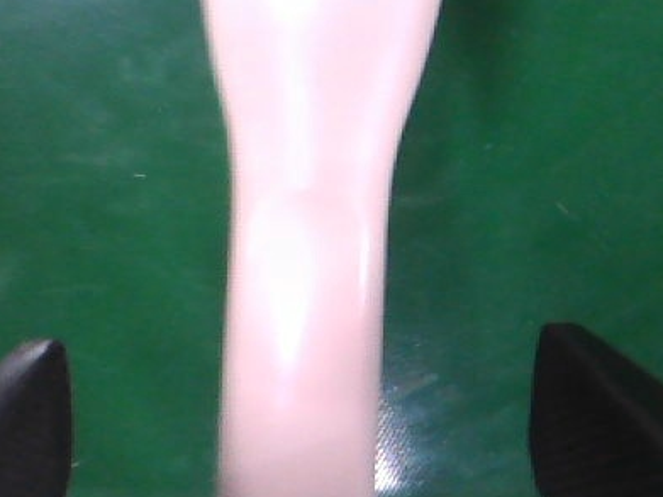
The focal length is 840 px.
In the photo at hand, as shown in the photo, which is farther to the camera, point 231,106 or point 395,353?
point 395,353

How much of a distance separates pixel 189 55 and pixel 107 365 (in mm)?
78

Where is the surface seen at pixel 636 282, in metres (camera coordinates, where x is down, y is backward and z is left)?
(0.008, -0.201, -0.071)

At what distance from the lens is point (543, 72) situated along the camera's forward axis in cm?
18.3

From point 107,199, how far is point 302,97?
83mm

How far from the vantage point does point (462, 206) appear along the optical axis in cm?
19.2

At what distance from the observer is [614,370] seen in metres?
0.105

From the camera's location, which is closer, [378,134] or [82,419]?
[378,134]

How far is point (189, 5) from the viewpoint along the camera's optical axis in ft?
0.578

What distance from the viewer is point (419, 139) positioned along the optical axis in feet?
0.612

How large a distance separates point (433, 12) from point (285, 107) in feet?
0.085

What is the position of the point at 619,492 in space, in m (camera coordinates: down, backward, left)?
(0.027, -0.098, -0.032)

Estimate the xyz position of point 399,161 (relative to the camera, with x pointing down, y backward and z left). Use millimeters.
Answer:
(-20, -188, -15)

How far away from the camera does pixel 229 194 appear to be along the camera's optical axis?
191mm

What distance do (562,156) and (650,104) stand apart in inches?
0.87

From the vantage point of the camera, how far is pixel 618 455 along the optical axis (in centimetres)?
9.7

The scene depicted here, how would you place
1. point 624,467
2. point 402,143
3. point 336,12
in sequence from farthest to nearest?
point 402,143 > point 336,12 > point 624,467

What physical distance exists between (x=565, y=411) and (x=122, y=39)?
121 mm

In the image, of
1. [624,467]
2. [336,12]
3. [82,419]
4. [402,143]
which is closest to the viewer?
[624,467]

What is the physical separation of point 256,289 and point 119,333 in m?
0.086

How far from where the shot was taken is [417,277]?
198 mm

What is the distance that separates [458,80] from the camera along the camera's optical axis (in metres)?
0.182

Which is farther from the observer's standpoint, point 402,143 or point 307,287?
point 402,143
